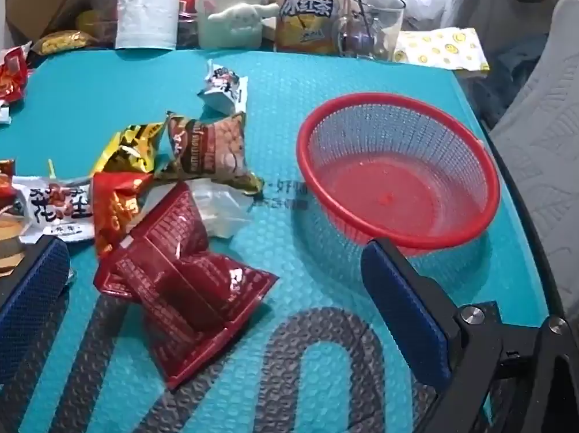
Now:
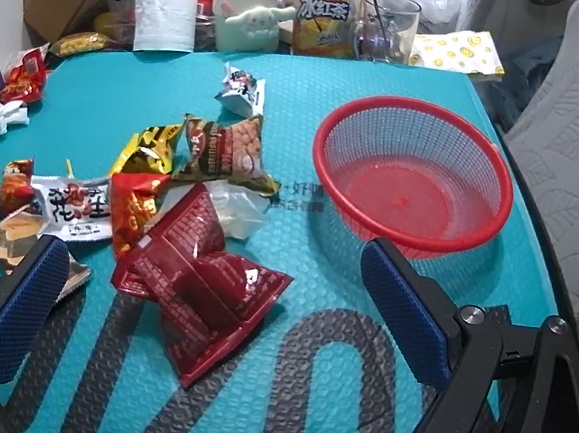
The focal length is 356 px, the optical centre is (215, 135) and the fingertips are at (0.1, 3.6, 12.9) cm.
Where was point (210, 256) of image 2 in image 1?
[193, 256]
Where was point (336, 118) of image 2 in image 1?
[320, 115]
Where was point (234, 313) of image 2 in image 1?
[219, 314]
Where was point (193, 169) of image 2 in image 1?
[175, 167]
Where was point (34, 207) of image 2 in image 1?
[16, 208]
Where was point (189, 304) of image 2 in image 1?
[173, 305]
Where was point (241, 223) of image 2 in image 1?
[224, 222]
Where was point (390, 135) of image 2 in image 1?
[374, 132]
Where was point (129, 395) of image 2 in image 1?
[116, 398]
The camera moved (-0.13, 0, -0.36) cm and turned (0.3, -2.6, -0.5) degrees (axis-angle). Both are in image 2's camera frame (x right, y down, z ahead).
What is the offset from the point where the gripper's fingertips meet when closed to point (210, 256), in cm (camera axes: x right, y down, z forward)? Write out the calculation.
Match in image 1: (193, 256)
Lens distortion: small
Without the rotation = (193, 256) rotated by (-0.3, 2.6, 0.5) degrees = (208, 258)
Shift in x = 208 - 210 = -2 px, too small to triangulate
Estimated depth ~ 20.7 cm
Right of the camera ~ -0.3 cm
Down from the camera ~ 7.3 cm
From the fingertips = (right, down, depth) - fingertips = (-0.3, 7.3, 20.7) - (0.1, 3.6, 12.9) = (-0.4, 3.7, 7.8) cm
If I closed now, would that point be between the fingertips? no
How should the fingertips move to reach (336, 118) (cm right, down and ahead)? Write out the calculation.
Match in image 1: (320, 115)
Lens distortion: small
Without the rotation = (320, 115) rotated by (-0.3, 2.6, 0.5) degrees = (338, 118)
Shift in x = 338 - 336 = 2 px, too small to triangulate
Estimated depth ~ 30.0 cm
Right of the camera ~ 10.6 cm
Down from the camera ~ -1.5 cm
From the fingertips = (right, down, depth) - fingertips = (10.6, -1.5, 30.0) - (0.1, 3.6, 12.9) = (10.5, -5.1, 17.1) cm
If I closed now, would that point be between the fingertips? no
